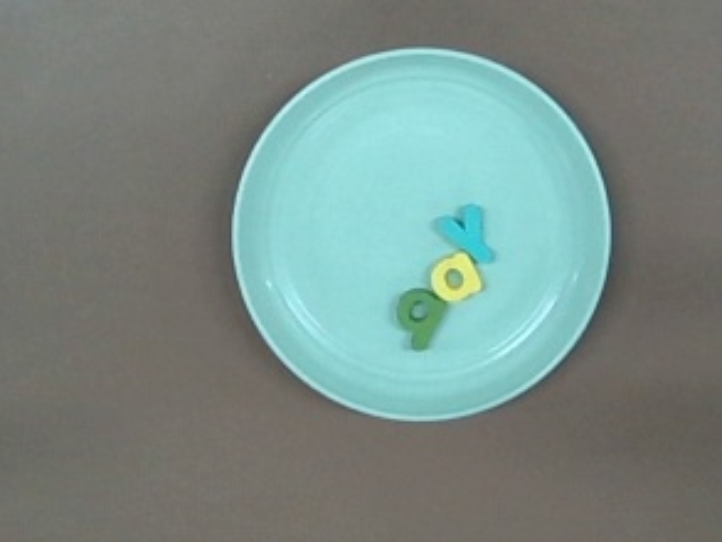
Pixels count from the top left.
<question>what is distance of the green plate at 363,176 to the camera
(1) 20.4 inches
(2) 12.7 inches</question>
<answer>1</answer>
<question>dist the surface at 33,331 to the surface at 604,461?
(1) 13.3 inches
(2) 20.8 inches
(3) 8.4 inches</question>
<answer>1</answer>
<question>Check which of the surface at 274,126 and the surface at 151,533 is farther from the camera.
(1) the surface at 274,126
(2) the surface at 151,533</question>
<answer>2</answer>
